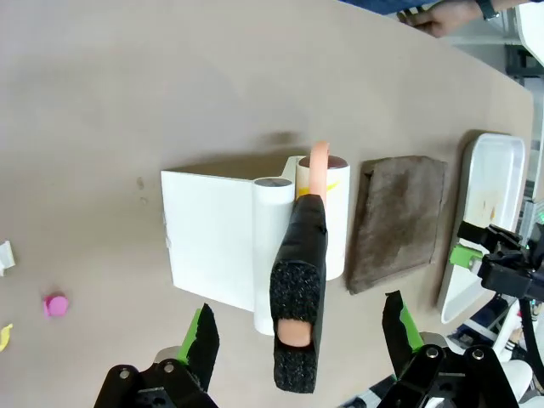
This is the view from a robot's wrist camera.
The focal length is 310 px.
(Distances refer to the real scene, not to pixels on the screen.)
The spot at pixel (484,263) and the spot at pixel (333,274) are 17.4 cm apart.
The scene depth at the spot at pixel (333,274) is 26.7 cm.
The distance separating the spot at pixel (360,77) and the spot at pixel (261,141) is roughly 13.2 cm.
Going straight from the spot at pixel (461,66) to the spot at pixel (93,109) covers 47.9 cm.
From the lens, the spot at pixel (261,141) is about 26.3 cm away.
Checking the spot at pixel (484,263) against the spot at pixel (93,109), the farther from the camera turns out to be the spot at pixel (484,263).
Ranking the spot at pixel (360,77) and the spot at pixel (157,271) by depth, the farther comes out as the spot at pixel (360,77).
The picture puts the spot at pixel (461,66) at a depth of 37.3 cm.
